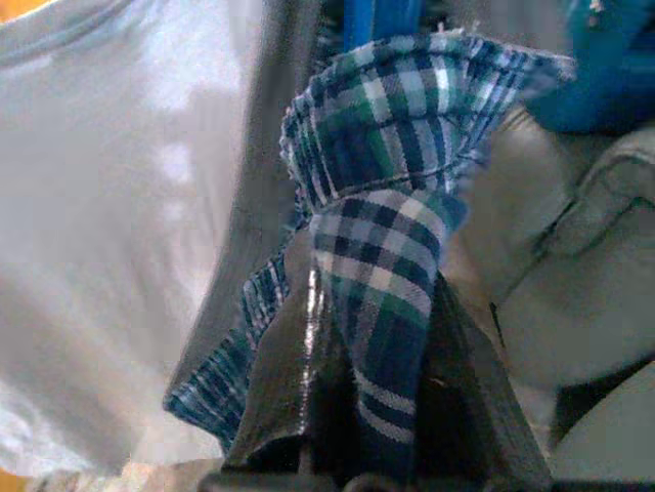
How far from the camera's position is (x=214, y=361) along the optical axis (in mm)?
126

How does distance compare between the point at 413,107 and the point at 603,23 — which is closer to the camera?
the point at 413,107

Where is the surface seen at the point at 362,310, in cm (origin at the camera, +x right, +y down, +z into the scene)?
(0.5, 1.0, 6.1)

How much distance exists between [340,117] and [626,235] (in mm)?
553

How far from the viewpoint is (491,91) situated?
0.08 meters

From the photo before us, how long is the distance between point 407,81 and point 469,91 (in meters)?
0.01

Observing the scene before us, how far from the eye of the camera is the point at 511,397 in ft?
0.21

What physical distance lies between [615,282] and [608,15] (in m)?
0.31

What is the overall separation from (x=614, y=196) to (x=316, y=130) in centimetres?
54.4

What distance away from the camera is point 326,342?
61 mm

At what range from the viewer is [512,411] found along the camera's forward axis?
0.06 meters

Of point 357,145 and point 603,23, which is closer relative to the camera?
point 357,145

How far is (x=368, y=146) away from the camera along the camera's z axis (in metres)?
0.07

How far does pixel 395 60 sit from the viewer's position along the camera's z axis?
0.231ft

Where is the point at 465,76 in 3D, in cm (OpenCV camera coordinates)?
(2.4, -3.0, 7.5)

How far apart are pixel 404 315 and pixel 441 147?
3.2 centimetres

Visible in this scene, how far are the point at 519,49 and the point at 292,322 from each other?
66mm

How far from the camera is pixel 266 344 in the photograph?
0.222 feet

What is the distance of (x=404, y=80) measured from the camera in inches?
2.79

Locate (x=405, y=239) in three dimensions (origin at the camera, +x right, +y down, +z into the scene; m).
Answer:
(0.012, 0.000, 0.064)
